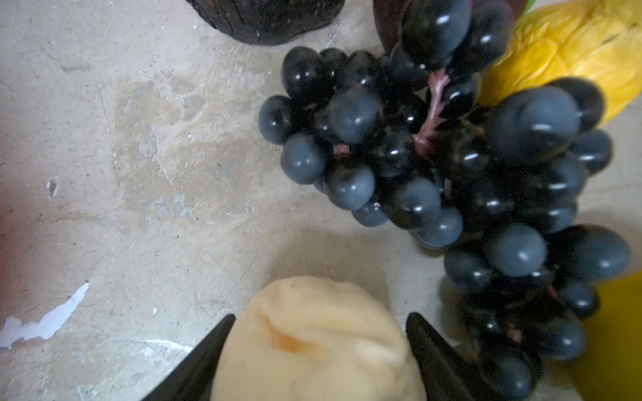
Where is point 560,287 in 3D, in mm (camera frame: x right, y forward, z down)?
(95, 89, 32)

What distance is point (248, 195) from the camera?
4.76 inches

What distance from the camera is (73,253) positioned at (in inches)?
4.65

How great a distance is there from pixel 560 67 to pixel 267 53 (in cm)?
13.2

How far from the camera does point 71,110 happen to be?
0.413ft

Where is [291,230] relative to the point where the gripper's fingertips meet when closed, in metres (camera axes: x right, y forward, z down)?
(-0.014, 0.025, -0.035)

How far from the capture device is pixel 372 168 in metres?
0.081

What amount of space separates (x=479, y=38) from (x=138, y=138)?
15.9 centimetres

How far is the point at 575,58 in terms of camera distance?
8.2 centimetres

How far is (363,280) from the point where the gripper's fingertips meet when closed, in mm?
34

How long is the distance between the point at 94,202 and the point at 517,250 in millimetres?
193

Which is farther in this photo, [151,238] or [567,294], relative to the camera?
[151,238]

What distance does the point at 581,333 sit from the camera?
3.17 inches

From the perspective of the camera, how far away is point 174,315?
4.53 inches

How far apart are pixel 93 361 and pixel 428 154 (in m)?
0.183

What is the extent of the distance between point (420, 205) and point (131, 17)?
0.606 feet

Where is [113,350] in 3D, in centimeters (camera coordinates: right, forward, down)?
(-10.5, 11.3, 7.1)

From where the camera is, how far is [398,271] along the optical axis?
0.117 m

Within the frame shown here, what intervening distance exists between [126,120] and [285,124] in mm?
103

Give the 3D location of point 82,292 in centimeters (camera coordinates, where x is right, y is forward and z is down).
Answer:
(-12.3, 11.6, 4.5)

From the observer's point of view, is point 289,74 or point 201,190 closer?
point 289,74

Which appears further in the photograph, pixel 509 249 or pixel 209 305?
pixel 209 305

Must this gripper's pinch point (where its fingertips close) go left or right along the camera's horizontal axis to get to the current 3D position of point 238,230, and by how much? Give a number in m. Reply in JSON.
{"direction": "left", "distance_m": 0.042}

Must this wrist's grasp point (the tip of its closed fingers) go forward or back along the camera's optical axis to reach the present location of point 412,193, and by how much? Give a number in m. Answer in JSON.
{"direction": "back", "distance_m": 0.019}

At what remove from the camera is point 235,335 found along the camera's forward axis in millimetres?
73
